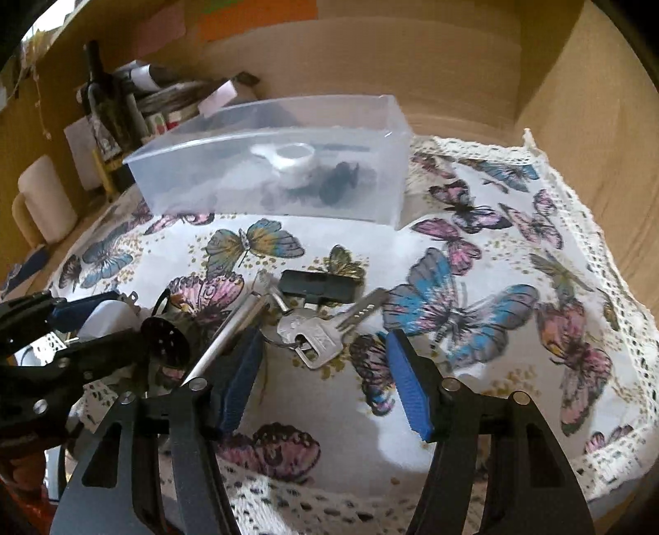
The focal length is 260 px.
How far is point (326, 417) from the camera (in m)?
0.10
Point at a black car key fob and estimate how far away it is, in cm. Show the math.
Position in the image: (316, 287)
Edges: (280, 281), (354, 294)
Apparent size = sqrt((354 - 280)^2 + (294 - 281)^2) = 75 px
Physical size: about 4.5 cm
Distance from the camera = focal length * physical size / apparent size = 260 * 4.5 / 75 = 15.6 cm
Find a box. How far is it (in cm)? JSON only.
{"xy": [333, 154], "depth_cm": 15.3}
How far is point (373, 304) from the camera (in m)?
0.14
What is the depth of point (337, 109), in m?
0.26
